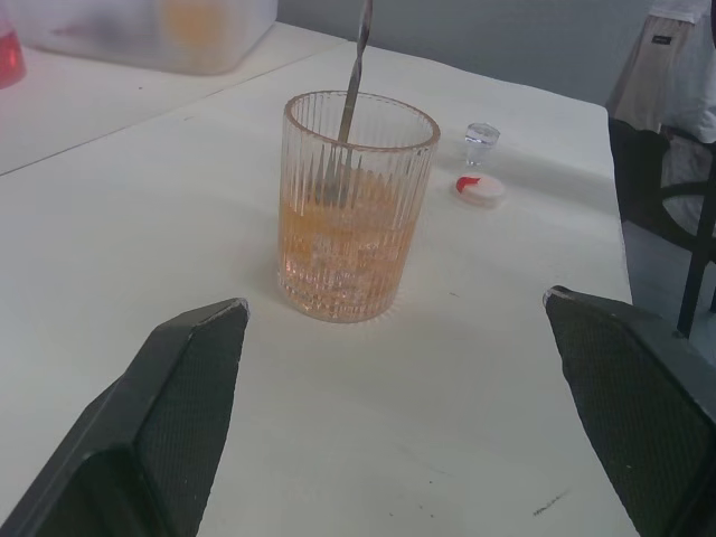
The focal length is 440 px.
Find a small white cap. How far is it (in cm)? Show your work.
Pixel: (483, 190)
Endpoints: (458, 182), (502, 197)
Size in the image = √((502 − 458)² + (197 − 182)²) = 46 px
Physical size ≈ 3.7 cm
Distance from the camera = focal length × physical size ÷ size in the image = 440 × 3.7 ÷ 46 = 35.4 cm
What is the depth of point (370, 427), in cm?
17.7
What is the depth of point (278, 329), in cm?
21.5
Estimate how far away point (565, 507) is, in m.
0.159
